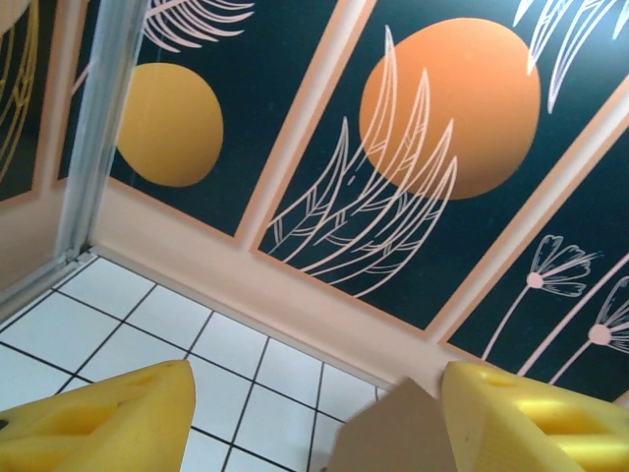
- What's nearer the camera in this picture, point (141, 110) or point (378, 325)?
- Point (141, 110)
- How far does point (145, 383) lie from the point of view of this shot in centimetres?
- 7.8 centimetres
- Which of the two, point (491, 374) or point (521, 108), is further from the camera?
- Point (521, 108)
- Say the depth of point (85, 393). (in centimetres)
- 7.3 centimetres
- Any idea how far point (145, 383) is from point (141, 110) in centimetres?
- 56.2 centimetres
